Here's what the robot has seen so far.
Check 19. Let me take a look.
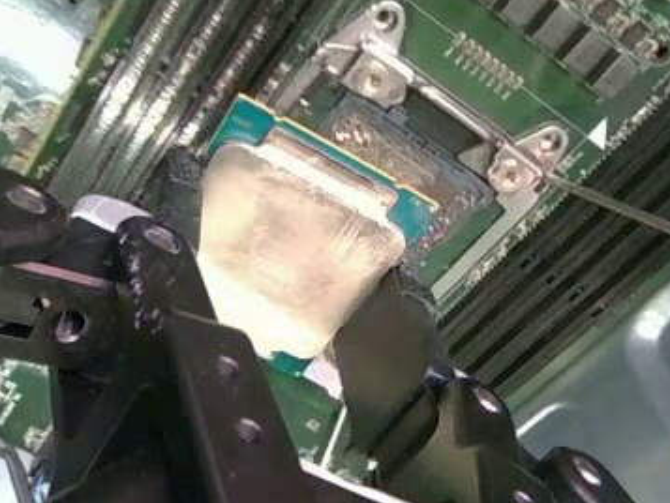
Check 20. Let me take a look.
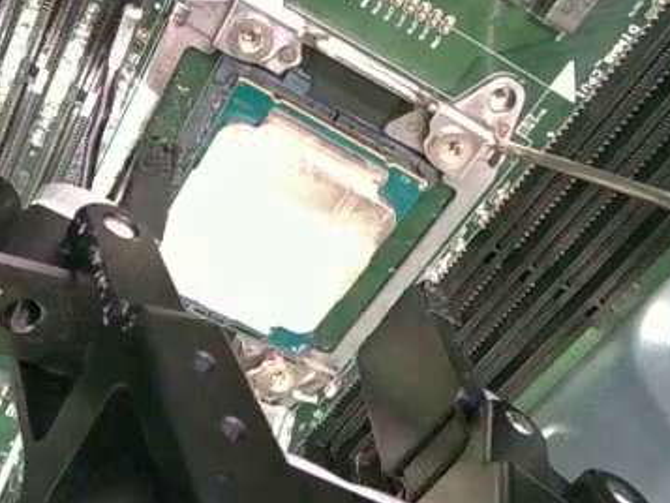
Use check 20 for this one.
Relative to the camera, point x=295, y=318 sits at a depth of 17.2 cm.
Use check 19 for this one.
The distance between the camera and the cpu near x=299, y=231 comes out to 14.1 cm.
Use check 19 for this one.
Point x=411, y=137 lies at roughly 19.9 cm from the camera.
